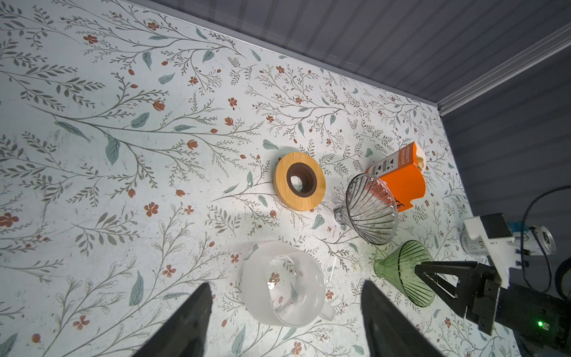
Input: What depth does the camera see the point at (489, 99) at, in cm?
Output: The depth is 64.7 cm.
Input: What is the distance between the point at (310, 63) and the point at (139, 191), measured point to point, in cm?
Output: Around 43.6 cm.
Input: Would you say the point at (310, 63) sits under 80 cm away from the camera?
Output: Yes.
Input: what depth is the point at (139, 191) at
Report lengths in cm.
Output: 26.9 cm from the camera.
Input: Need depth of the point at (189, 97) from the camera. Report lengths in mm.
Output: I'd say 335 mm.
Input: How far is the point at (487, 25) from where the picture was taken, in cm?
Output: I'd estimate 48.4 cm.
